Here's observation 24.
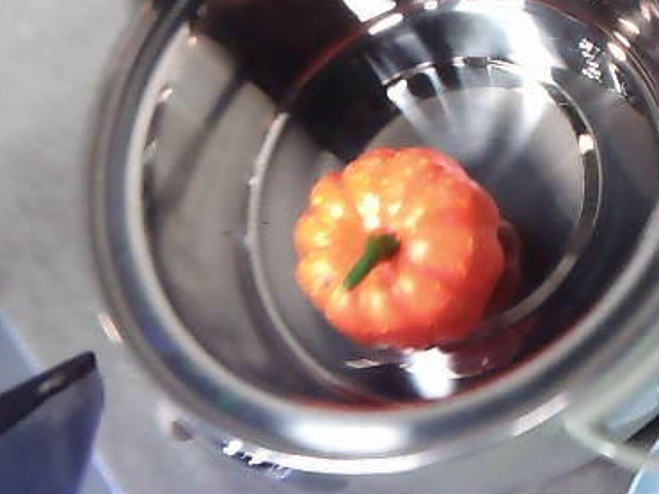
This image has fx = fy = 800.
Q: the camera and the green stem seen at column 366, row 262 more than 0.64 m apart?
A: No
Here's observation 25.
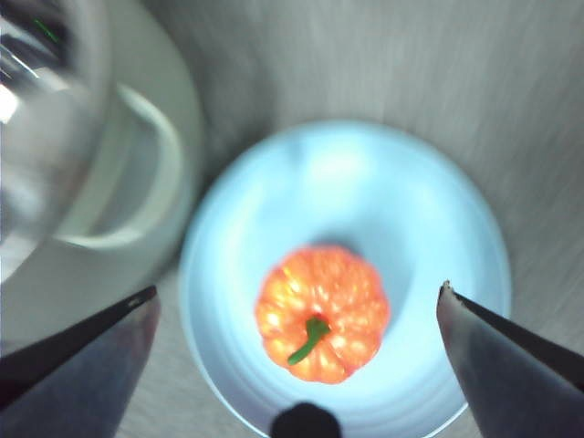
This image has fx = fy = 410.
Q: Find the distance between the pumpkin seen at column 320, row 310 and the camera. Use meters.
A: 0.223
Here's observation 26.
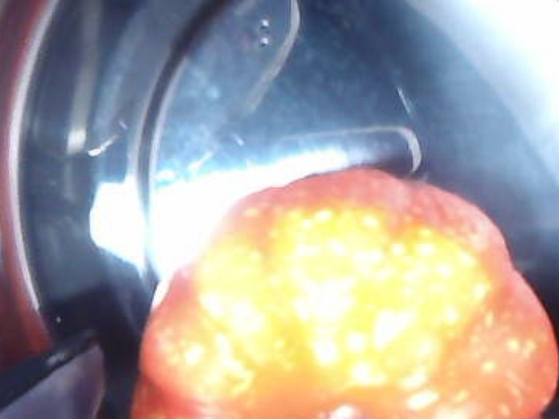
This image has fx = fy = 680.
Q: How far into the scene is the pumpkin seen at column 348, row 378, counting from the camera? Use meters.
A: 0.100
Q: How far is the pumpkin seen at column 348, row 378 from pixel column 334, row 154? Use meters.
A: 0.060
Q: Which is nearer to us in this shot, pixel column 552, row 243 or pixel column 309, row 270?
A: pixel column 309, row 270
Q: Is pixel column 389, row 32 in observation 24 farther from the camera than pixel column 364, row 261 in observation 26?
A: Yes
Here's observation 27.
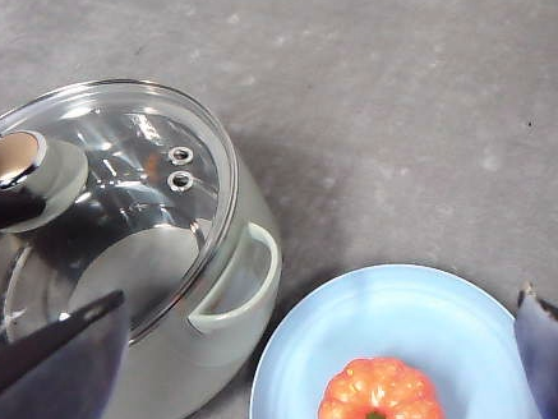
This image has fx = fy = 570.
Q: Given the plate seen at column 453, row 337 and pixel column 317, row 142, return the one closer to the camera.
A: plate seen at column 453, row 337
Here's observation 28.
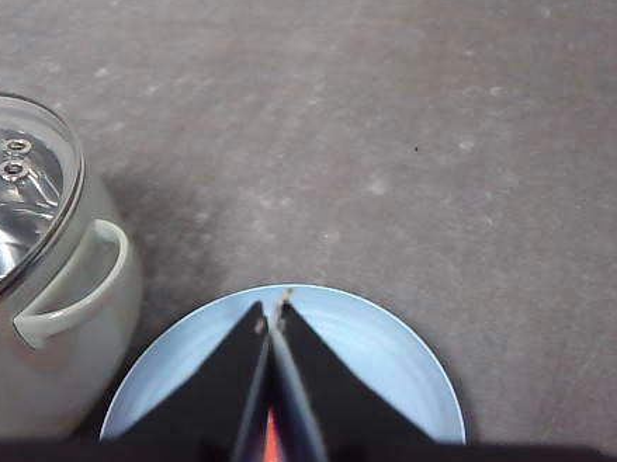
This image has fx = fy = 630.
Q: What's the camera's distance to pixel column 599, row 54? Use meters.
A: 0.606
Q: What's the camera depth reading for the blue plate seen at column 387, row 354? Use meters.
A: 0.397
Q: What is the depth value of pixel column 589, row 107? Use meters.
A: 0.552
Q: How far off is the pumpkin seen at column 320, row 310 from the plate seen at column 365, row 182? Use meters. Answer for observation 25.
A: 0.101
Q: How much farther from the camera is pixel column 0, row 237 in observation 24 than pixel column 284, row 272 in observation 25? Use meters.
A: 0.296
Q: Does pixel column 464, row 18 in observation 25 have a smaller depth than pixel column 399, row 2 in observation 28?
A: Yes
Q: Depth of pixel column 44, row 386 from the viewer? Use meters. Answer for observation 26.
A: 0.098
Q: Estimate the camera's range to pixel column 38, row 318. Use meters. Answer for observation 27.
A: 0.465
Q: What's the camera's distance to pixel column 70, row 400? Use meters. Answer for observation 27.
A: 0.107
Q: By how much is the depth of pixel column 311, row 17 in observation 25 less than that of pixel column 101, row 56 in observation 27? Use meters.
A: 0.401
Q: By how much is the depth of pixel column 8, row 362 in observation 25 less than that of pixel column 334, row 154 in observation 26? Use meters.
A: 0.065
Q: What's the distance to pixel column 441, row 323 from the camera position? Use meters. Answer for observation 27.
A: 0.422
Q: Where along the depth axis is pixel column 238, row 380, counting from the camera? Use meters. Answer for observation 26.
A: 0.102
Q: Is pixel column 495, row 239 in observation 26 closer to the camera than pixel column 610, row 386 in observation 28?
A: Yes
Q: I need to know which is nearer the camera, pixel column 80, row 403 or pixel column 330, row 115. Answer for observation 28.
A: pixel column 80, row 403
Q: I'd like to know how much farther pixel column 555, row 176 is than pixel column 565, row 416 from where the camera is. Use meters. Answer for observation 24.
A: 0.127
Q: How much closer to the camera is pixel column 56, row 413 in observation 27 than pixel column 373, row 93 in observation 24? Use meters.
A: 0.278
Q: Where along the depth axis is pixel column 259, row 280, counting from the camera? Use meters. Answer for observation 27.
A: 0.383
